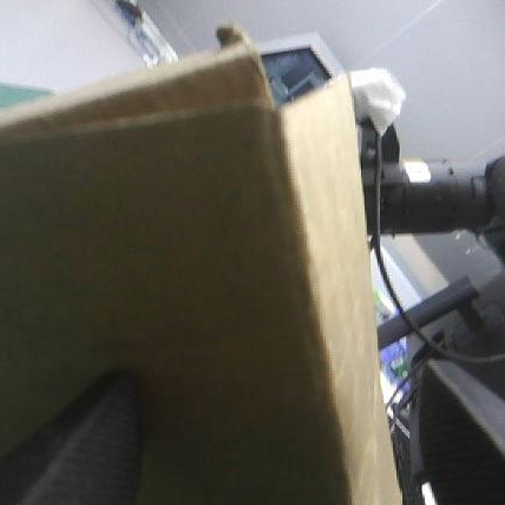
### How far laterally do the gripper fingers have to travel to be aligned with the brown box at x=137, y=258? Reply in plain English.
It comes to 1 inch to the left.

